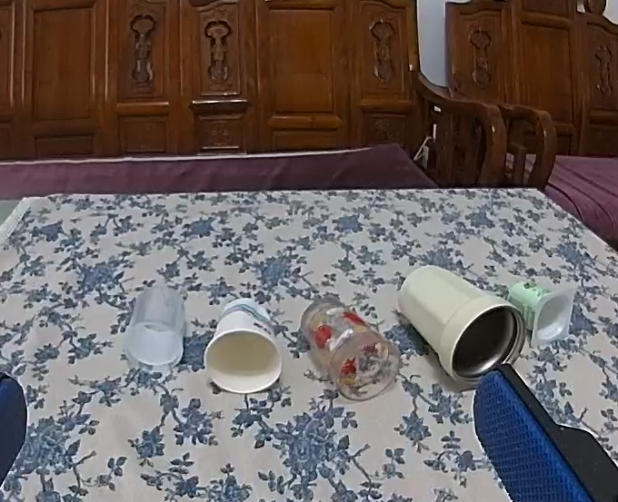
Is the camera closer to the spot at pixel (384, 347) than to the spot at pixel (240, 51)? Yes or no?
yes
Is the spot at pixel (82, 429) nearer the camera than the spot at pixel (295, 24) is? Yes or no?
yes
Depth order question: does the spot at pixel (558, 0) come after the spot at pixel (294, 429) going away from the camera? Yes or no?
yes
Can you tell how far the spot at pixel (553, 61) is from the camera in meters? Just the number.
1.6
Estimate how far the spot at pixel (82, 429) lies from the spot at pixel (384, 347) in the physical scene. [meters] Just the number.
0.3
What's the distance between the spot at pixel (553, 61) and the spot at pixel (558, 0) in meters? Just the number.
0.2
